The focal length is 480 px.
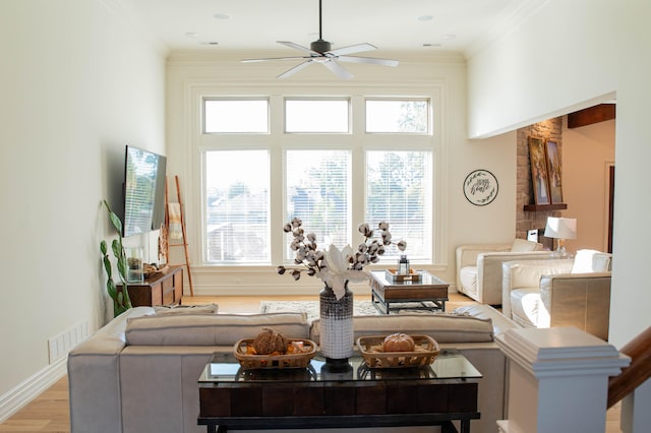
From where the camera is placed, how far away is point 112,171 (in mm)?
4922

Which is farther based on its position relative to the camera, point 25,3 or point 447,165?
point 447,165

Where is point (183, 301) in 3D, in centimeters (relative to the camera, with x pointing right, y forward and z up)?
(-198, 677, -119)

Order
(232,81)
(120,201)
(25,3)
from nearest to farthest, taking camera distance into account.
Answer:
1. (25,3)
2. (120,201)
3. (232,81)

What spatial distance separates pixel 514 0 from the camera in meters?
5.04

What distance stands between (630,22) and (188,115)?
5.41m

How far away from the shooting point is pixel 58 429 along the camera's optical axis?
2.98 m

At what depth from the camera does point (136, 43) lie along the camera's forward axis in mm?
5730

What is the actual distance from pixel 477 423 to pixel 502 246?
202 inches

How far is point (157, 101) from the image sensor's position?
257 inches

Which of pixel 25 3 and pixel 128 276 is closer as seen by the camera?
pixel 25 3

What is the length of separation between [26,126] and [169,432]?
2.46m

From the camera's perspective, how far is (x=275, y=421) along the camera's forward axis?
6.20 ft

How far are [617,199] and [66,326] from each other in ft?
14.8

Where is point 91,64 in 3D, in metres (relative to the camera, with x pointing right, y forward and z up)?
(-2.17, 4.48, 1.41)

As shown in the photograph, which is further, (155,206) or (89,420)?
(155,206)

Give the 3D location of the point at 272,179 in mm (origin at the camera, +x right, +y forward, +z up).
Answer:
(-777, 7039, 540)

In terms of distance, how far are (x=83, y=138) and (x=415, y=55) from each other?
471 cm

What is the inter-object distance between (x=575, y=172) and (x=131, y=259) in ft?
23.4

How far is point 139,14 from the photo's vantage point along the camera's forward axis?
5.46 meters

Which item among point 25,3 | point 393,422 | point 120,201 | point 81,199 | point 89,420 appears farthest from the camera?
point 120,201

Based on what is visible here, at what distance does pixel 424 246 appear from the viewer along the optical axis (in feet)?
24.0

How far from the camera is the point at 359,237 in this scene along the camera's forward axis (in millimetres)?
7168
